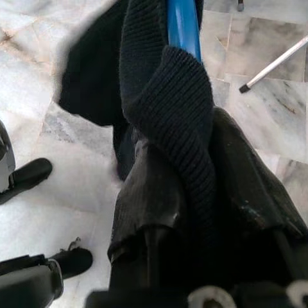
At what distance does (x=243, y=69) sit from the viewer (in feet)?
3.34

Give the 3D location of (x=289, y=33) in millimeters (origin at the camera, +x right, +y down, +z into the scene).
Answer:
(600, -535, 1107)

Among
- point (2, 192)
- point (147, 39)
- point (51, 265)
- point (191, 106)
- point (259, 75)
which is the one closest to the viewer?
point (191, 106)

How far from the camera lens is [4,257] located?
0.73 metres

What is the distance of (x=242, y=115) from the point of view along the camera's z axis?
95.4 centimetres

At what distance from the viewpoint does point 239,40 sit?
1062 mm

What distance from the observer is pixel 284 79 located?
40.31 inches

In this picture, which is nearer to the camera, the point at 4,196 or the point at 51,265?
the point at 51,265

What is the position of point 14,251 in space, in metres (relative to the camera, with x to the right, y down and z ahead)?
(-0.390, 0.274, 0.733)

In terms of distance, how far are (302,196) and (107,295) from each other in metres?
0.99

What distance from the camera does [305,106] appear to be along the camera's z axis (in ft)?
3.26

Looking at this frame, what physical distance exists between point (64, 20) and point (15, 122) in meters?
0.46

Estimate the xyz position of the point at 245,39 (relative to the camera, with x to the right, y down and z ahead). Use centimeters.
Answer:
(38.7, -48.4, 106.8)

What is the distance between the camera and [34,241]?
0.75 metres

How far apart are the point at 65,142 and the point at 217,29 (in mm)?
768

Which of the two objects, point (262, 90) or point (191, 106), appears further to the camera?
point (262, 90)

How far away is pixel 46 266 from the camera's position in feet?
1.38

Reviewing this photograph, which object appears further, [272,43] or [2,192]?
[272,43]

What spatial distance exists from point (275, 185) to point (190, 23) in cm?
5.3

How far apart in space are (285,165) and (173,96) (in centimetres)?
97.4

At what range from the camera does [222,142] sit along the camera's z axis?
0.209ft

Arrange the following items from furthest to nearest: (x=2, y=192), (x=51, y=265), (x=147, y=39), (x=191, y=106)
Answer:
1. (x=2, y=192)
2. (x=51, y=265)
3. (x=147, y=39)
4. (x=191, y=106)

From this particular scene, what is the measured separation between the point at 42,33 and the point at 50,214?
669 mm
